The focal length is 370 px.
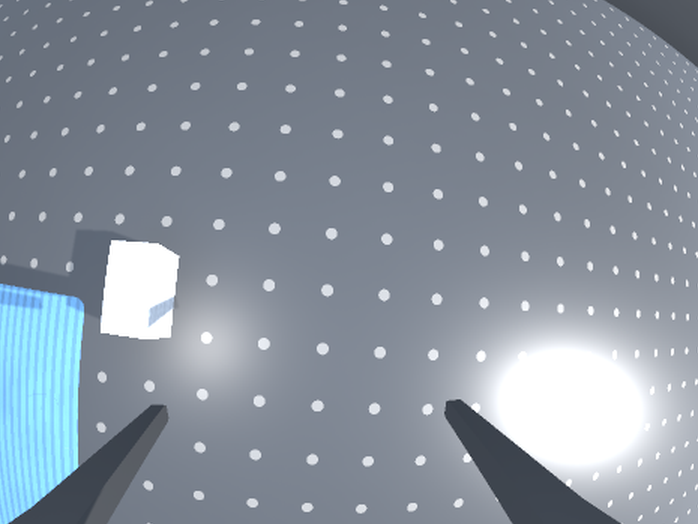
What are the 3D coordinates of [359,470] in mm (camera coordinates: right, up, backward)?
(10, -136, -213)

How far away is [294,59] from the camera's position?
25.6 cm

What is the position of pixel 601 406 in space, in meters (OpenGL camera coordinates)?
(0.224, -0.119, -0.249)

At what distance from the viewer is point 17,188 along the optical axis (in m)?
0.204

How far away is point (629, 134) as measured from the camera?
0.308m

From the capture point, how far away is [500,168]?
0.266 m

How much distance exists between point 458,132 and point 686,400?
15.50 inches

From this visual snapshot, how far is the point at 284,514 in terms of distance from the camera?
0.656ft

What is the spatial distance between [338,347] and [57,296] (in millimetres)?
202

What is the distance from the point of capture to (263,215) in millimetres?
231

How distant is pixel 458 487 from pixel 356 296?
159 millimetres

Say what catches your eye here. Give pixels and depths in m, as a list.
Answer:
- block (138, 290): 0.173 m

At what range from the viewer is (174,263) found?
21.0 centimetres

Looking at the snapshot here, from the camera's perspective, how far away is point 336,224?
23.7 centimetres
